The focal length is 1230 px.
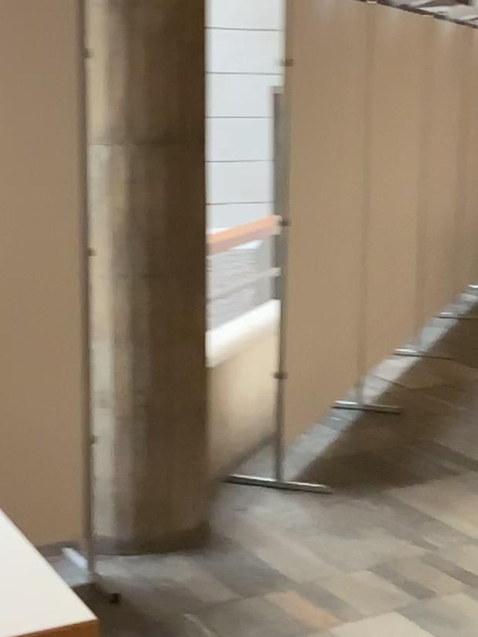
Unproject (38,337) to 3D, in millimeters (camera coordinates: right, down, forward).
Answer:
(-605, 55, 3808)

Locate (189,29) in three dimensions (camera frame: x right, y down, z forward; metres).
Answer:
(-0.16, -0.92, 3.94)

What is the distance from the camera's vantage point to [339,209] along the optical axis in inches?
195

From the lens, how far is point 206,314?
14.3ft

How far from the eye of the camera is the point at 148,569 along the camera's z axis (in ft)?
13.2

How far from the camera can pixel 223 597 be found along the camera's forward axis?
12.5 feet

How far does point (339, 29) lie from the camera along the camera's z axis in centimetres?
475

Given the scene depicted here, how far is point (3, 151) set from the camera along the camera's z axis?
3.65 meters

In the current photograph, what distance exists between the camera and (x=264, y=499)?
470 cm

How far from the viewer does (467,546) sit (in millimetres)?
4248

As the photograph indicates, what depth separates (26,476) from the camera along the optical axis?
152 inches

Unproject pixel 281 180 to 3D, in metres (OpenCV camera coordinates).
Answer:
(0.16, -0.52, 4.62)
